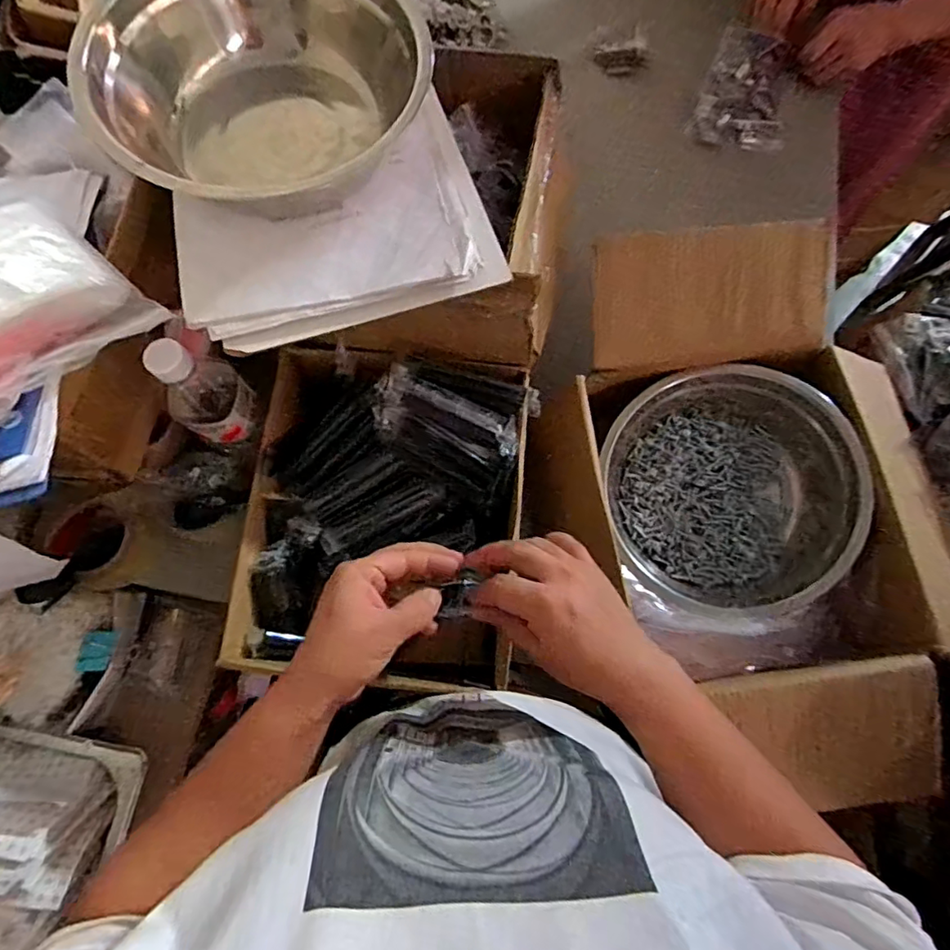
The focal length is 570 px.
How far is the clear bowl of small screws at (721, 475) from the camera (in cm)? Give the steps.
Edges: (602, 487), (874, 487)
Physical size ≈ 28.6 cm
Size in the image = 874 - 602 = 272 px
Depth = focal length · physical size / size in the image = 570 · 28.6 / 272 = 59.9 cm
